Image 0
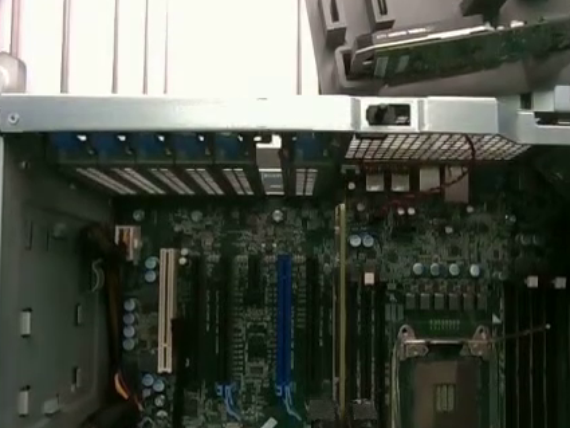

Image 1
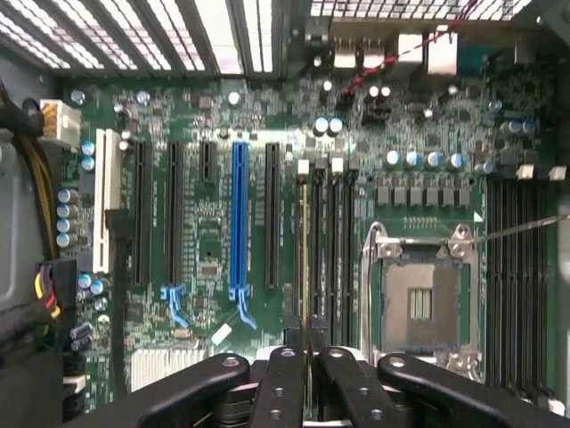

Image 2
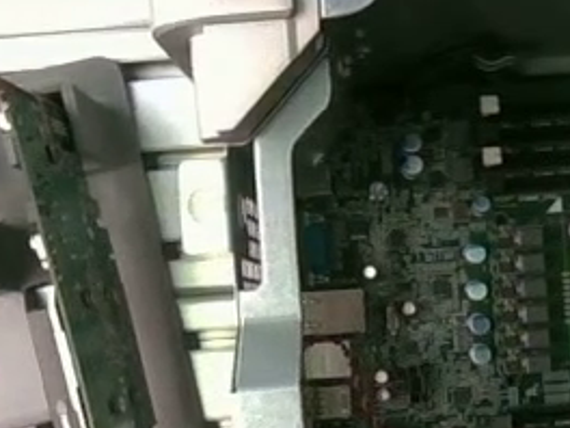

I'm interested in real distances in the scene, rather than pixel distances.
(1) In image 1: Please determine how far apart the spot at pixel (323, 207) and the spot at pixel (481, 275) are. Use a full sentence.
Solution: As the crow flies, the spot at pixel (323, 207) to the spot at pixel (481, 275) is 4.4 inches.
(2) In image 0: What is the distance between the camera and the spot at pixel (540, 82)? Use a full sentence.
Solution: The range from the camera to the spot at pixel (540, 82) is 16.1 inches.
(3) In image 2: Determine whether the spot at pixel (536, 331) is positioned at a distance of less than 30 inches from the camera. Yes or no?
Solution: yes
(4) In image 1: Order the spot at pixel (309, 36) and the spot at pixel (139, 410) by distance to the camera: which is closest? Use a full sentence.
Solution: Of the spot at pixel (309, 36) and the spot at pixel (139, 410), the one in front from the camera's view is the spot at pixel (139, 410).
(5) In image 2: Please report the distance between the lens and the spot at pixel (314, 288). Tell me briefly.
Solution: The spot at pixel (314, 288) sits 13.5 inches from the camera.
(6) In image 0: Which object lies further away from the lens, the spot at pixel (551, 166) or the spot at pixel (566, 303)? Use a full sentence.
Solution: Given the spot at pixel (551, 166) and the spot at pixel (566, 303), the farther one from the lens is the spot at pixel (566, 303).
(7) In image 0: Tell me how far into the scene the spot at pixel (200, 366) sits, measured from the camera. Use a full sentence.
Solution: The camera is separated from the spot at pixel (200, 366) by 14.6 inches.
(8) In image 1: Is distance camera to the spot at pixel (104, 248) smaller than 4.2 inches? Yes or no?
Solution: no
